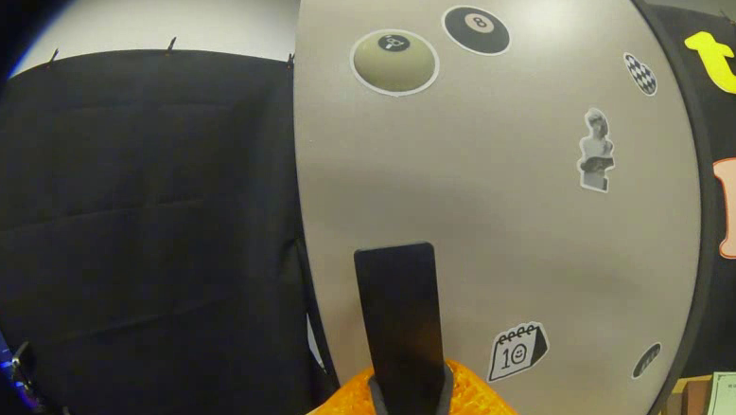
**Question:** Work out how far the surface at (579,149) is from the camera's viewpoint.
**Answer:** 16.4 centimeters

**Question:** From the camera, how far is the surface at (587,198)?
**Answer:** 16.2 centimeters

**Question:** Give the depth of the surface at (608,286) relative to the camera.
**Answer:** 15.7 centimeters

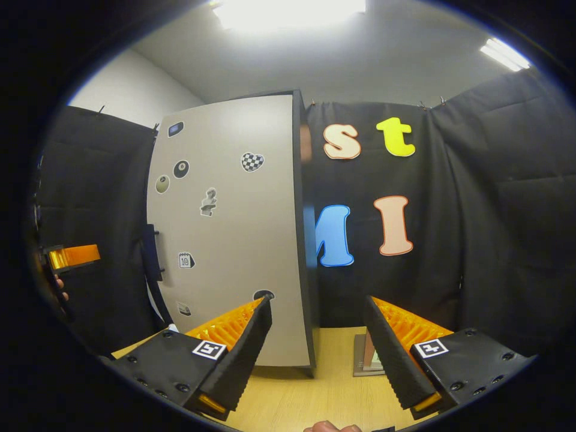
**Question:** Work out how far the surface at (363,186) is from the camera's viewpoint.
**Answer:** 83.3 centimeters

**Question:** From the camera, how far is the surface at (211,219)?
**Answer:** 41.7 centimeters

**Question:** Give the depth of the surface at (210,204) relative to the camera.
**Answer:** 41.7 centimeters

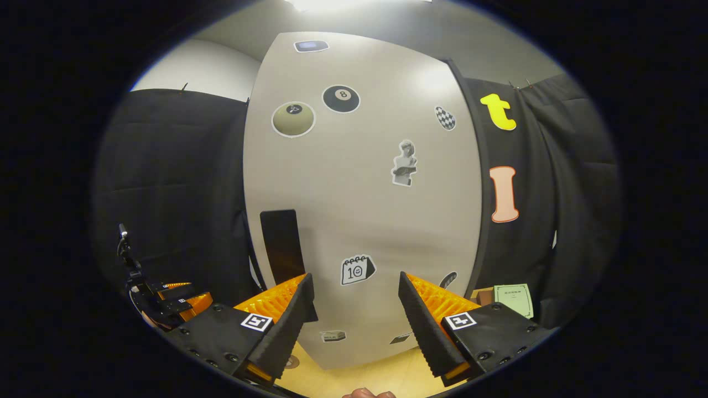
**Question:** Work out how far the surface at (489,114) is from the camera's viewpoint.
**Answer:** 63.0 centimeters

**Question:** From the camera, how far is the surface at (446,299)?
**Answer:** 9.2 centimeters

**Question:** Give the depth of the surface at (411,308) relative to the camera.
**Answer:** 10.4 centimeters

